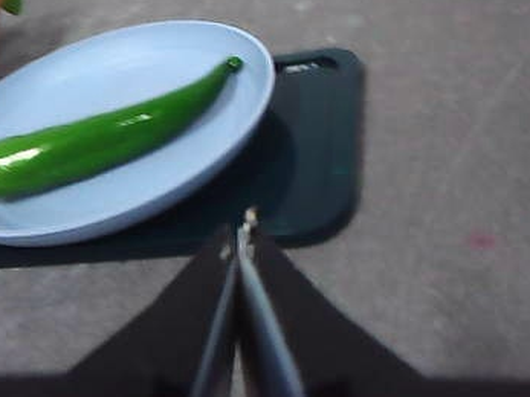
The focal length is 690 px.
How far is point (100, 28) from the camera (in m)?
0.554
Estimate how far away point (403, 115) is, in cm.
35.7
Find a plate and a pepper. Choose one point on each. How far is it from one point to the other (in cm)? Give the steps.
Plate: pixel (119, 67), depth ≈ 44.7 cm
Pepper: pixel (51, 158), depth ≈ 35.0 cm
Difference across the image ≈ 5.5 cm
Depth difference = 44.7 − 35.0 = 9.7 cm
Straight-line distance = √(difference across the image² + depth difference²) = √(5.5² + 9.7²) = 11.2 cm
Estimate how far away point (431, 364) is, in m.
0.236
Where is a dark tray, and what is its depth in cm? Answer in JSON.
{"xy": [295, 170], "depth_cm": 33.5}
